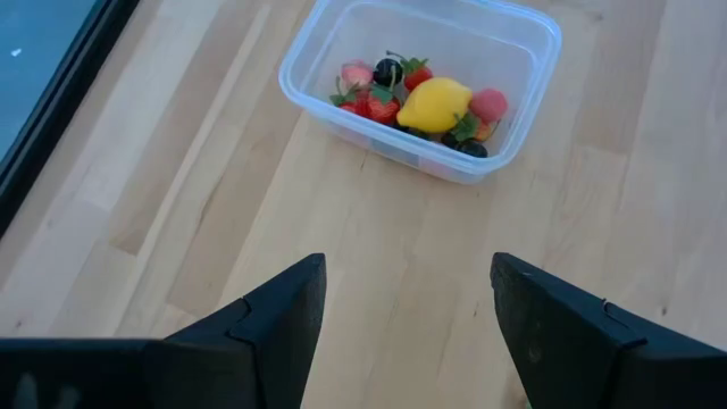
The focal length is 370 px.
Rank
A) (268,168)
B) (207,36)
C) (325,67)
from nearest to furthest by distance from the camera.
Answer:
(325,67) < (268,168) < (207,36)

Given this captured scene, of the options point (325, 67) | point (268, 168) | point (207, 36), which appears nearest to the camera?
point (325, 67)

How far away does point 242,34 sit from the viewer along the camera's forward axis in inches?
15.05

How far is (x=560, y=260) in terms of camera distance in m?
0.285

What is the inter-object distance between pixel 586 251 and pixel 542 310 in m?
0.243

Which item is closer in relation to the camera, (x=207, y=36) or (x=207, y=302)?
(x=207, y=302)

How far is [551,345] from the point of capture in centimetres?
7.7

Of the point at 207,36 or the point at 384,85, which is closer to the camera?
the point at 384,85

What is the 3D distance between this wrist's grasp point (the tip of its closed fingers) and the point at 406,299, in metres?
0.191

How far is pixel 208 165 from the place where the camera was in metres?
0.346

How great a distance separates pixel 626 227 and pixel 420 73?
0.685 ft

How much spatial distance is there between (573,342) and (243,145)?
0.328 meters

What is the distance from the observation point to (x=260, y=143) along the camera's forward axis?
0.345 metres

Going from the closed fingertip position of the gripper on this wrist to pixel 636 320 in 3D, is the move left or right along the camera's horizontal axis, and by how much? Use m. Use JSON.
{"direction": "right", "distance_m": 0.040}

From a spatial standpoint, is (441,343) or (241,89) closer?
(441,343)

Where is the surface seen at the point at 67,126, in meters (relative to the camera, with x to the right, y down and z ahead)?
(-0.312, -0.085, 0.379)

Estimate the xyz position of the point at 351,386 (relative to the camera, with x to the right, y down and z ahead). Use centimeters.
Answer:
(-1.2, 13.7, 28.0)

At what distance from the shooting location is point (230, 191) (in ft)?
1.103

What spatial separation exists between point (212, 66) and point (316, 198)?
186 millimetres

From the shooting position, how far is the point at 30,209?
0.358 m

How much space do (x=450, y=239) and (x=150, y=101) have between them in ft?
1.078

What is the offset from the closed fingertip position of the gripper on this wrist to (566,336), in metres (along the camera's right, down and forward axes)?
(0.030, 0.007, -0.037)

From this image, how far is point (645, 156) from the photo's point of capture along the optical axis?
297mm

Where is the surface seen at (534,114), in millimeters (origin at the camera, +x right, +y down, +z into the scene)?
(106, -59, 231)

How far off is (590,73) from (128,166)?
43.9cm

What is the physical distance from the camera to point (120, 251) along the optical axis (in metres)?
0.334

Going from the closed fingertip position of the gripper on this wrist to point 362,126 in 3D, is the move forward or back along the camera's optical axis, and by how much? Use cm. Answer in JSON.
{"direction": "forward", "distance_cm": 14.2}
